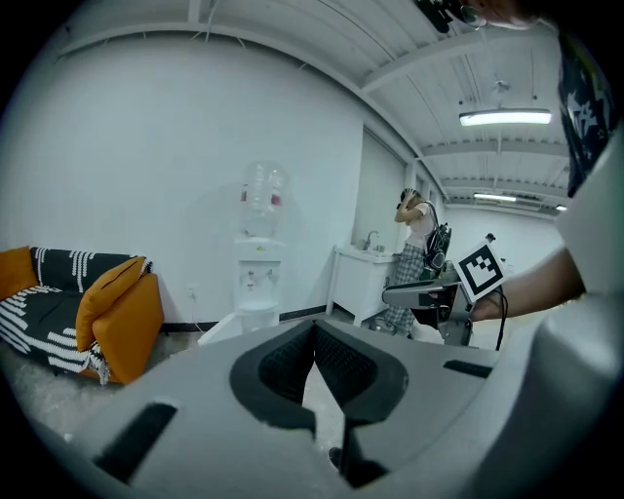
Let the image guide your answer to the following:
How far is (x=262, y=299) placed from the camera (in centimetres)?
88.0

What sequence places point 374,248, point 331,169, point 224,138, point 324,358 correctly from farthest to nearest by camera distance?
point 374,248 > point 331,169 > point 224,138 > point 324,358

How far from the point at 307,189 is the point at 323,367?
4.476 feet

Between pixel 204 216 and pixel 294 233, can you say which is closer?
pixel 204 216

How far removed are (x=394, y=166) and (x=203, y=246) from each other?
121.07 inches

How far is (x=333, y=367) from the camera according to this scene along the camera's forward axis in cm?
7.9

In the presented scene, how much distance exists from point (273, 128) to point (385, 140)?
2.020 metres

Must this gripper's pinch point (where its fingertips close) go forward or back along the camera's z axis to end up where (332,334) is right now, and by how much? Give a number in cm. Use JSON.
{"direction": "back", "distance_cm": 2.7}

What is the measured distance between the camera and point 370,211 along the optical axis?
6.692 feet

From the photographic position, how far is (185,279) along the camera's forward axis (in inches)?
34.92

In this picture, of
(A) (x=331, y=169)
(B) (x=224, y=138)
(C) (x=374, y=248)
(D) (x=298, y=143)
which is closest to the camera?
(B) (x=224, y=138)

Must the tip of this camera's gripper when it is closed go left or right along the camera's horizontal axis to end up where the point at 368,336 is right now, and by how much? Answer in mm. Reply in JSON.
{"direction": "right", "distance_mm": 26}

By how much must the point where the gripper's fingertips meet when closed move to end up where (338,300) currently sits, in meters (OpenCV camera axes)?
(0.277, 0.521, 1.445)

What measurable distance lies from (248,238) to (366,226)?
65.97 inches

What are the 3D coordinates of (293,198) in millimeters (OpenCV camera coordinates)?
(-165, -441, 1242)

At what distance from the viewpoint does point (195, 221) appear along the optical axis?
873mm

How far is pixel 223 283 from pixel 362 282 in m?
1.199

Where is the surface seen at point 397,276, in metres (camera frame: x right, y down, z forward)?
(0.866, 0.285, 1.377)

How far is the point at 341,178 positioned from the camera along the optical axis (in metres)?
1.486

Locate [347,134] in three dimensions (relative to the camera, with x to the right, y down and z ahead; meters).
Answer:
(0.402, -1.332, 1.429)

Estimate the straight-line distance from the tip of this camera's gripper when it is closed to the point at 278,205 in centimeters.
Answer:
85.3

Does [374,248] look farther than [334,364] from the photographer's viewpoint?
Yes

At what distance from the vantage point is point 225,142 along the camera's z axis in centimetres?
86.4

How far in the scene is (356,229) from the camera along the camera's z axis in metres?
1.902

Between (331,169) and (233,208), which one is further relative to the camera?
(331,169)

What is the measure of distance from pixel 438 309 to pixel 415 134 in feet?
10.727

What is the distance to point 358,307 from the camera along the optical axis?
1.342m
